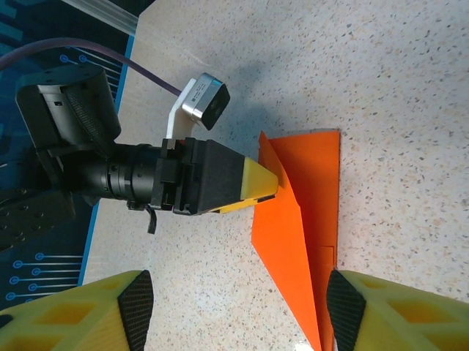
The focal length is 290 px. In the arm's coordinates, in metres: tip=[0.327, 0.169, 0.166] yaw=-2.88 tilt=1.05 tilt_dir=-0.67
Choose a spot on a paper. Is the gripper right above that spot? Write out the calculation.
Paper: pixel (282, 241)
Spot straight below the gripper: (404, 275)
Error right in the picture ≈ -0.098 m
Error up in the picture ≈ 0.031 m
Picture right, in the arm's axes = (cos(yaw), sin(yaw)) = (cos(-2.88), sin(-2.88)) = (-0.966, -0.259)
Picture up, in the arm's axes = (-sin(yaw), cos(yaw)) = (0.259, -0.966)
Move = error right * picture right + error up * picture up = -0.098 * (-0.966, -0.259) + 0.031 * (0.259, -0.966) = (0.103, -0.005) m
Goal = tip + move = (0.327, 0.169) + (0.103, -0.005) = (0.430, 0.164) m
Distance to move = sqrt(0.103^2 + (-0.005)^2) = 0.103 m
Lined up (within 0.02 m)? 0.103 >= 0.02, so no
